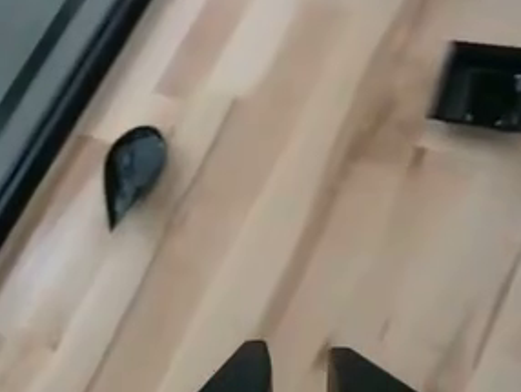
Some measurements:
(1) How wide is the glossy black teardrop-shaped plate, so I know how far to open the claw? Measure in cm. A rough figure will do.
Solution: 6 cm
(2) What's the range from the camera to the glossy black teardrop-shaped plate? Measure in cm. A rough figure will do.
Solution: 45 cm
